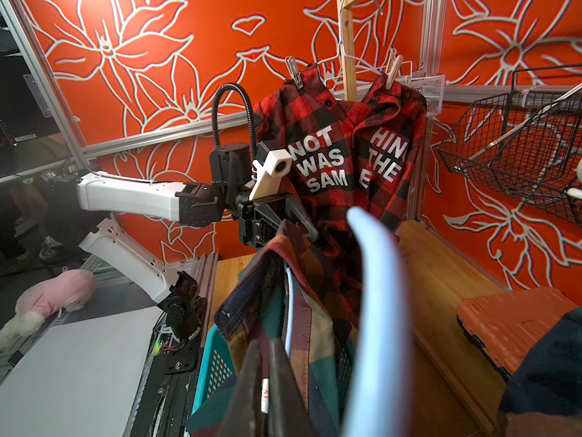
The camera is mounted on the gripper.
Range to the grey clothespin at (x=293, y=71)? Tell me briefly.
Answer:
Estimated at 0.469 m.
In terms of distance from the camera, by what margin does pixel (x=423, y=150) exceed the cream clothespin at (x=391, y=70)? Tell me briefly.
Answer:
Close to 0.326 m.
i need the depth for pixel (x=92, y=68)
Tell me briefly.
Answer:
The camera is 0.592 m from pixel (x=92, y=68).
What is the distance between the camera and the red check shirt at (x=340, y=144)? Tell me briefly.
Answer:
I'd say 0.518 m.
Is pixel (x=124, y=363) less than 0.2 m from the camera? Yes or no?
Answer:
no
If I'm looking through this camera, how far away is pixel (x=307, y=80)? Tell me briefly.
Answer:
That's 0.481 m.
So is pixel (x=471, y=67) further from the camera than 1 m, would you say? Yes or no?
Answer:
no
Please estimate how far the cream clothespin at (x=391, y=70) lies from the red check shirt at (x=340, y=144). Tell me briefly.
Answer:
About 0.165 m apart.
